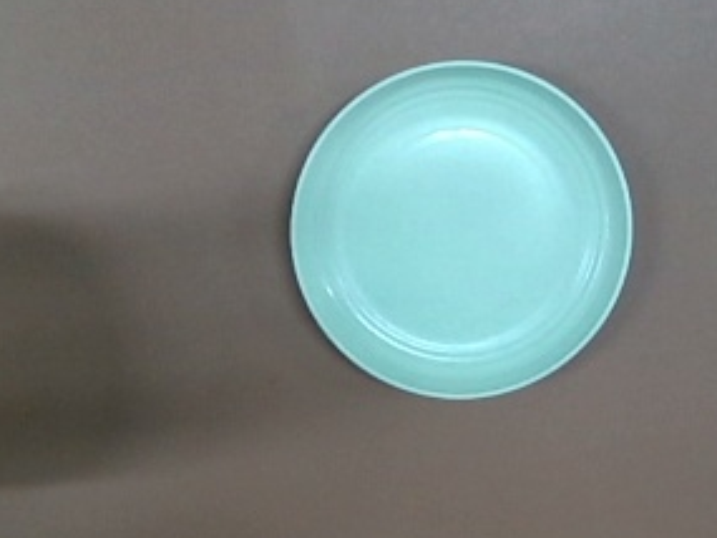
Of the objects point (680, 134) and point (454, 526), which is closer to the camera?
point (680, 134)

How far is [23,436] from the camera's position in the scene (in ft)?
2.068

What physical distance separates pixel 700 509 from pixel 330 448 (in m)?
0.246

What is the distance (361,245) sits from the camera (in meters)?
0.581

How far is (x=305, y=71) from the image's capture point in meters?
0.574

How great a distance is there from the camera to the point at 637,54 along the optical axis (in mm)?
560

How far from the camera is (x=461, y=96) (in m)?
0.558

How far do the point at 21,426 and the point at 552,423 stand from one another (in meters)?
0.339

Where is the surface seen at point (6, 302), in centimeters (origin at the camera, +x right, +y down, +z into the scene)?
(-21.6, 2.2, 61.3)

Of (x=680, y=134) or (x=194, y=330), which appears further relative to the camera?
(x=194, y=330)

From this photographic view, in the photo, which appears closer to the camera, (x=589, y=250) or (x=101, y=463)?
(x=589, y=250)

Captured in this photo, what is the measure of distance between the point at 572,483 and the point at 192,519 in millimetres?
249

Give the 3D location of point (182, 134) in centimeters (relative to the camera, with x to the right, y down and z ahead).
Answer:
(-10.2, -7.8, 58.5)

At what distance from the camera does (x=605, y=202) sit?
56.0cm

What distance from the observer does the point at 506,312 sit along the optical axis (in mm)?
584

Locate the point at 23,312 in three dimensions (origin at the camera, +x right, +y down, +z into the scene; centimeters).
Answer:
(-20.6, 2.8, 61.4)

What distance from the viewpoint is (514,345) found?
58.5 cm

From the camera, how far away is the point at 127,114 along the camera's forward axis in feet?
1.919

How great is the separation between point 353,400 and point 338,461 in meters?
0.043

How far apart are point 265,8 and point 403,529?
1.100 ft

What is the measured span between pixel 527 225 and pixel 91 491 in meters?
0.328
